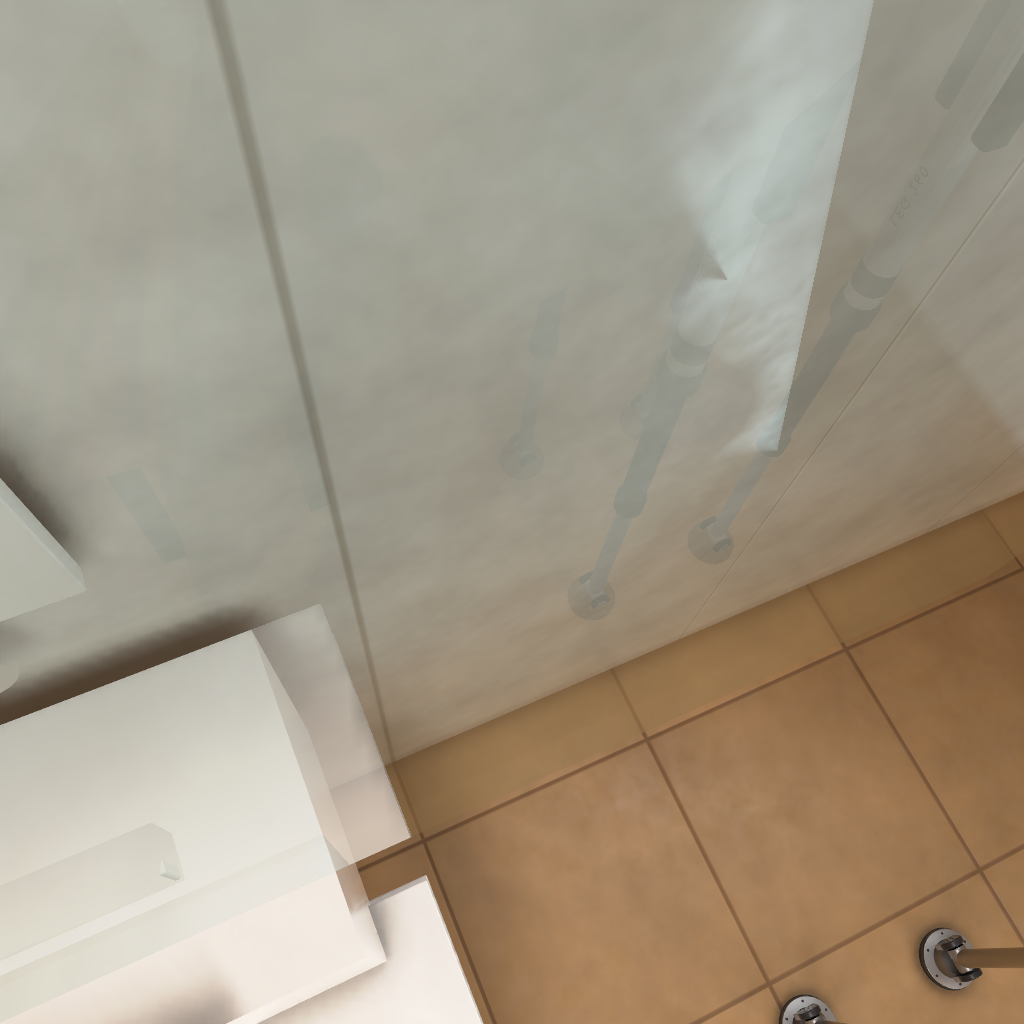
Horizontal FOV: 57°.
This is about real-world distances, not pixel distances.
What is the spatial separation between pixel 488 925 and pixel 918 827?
0.808m

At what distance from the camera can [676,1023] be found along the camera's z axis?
1.581 m

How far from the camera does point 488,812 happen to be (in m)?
1.708

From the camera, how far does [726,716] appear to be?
181.3 centimetres

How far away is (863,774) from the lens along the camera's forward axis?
70.18 inches

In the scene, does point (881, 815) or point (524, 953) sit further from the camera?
point (881, 815)

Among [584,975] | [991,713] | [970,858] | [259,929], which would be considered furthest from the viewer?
[991,713]

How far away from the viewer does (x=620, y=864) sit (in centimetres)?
168.4

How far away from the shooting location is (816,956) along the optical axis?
5.381 ft

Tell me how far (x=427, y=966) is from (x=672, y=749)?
842 mm

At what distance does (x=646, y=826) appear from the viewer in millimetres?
1716

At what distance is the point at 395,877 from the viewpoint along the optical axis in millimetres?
1650

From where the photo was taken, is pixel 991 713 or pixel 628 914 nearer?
pixel 628 914

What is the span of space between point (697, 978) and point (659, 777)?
0.336m

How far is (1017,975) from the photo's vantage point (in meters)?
1.648

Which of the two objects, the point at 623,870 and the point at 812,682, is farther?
the point at 812,682

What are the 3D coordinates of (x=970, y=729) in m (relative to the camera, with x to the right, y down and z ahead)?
(0.886, 0.420, 1.834)

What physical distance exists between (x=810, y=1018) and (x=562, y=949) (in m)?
0.413

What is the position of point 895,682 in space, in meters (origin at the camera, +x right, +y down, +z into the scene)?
(0.754, 0.335, 1.866)

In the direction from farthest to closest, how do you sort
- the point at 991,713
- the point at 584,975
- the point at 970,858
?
the point at 991,713
the point at 970,858
the point at 584,975

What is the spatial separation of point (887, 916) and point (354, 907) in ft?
4.011

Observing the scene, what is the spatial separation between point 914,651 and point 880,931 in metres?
0.536

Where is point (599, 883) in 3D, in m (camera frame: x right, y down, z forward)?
(0.154, 0.653, 1.668)
